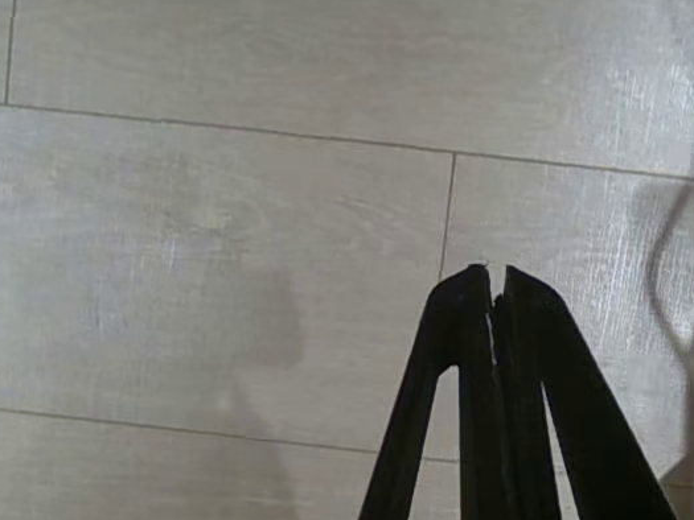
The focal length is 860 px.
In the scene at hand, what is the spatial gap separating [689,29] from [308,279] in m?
0.284

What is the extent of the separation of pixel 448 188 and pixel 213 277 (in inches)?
6.32

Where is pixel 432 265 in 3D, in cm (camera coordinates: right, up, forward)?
(5.6, -0.4, 54.6)

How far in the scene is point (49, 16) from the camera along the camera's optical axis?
57.2cm

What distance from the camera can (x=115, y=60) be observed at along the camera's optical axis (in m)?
0.567

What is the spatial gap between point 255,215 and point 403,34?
0.146 m

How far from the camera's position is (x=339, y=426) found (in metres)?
0.553

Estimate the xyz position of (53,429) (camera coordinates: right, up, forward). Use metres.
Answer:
(-0.191, -0.112, 0.573)

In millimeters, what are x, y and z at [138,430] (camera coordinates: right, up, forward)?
(-135, -112, 567)

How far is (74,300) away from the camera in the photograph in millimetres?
571

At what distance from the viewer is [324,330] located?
554 mm

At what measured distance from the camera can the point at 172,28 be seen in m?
0.564

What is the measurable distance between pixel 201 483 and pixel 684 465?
314 mm

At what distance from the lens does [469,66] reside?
1.785 feet

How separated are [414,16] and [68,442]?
0.353 metres

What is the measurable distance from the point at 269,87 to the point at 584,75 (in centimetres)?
19.8

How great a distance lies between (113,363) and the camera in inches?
22.37

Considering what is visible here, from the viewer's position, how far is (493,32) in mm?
543
